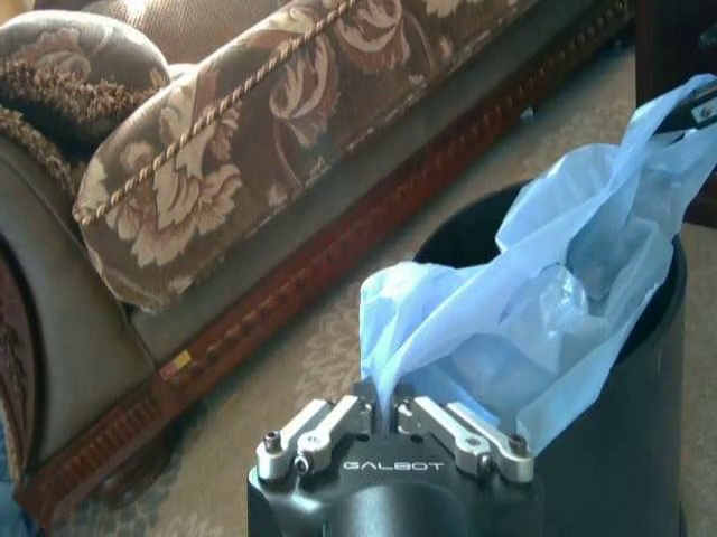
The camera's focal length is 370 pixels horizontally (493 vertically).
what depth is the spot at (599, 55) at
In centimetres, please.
113.9 centimetres.

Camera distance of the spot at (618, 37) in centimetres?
104.8 centimetres.

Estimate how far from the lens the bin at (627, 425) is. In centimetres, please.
25.3 centimetres.

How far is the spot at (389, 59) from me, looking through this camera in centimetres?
66.7 centimetres.

